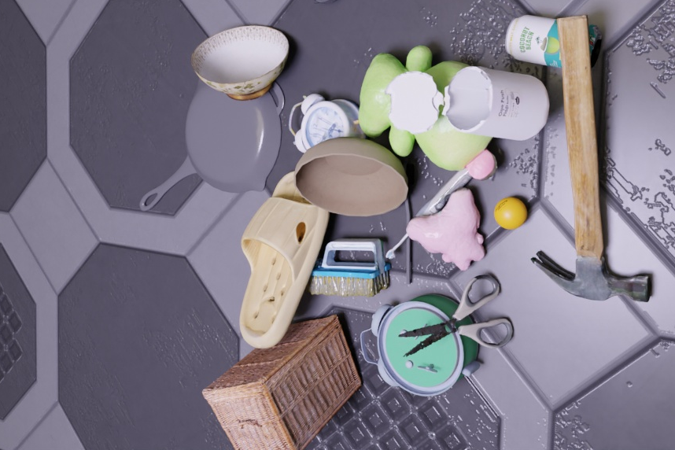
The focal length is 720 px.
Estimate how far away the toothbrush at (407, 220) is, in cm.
98.4
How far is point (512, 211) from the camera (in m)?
0.876
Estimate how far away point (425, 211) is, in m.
0.944
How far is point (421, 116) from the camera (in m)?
0.860
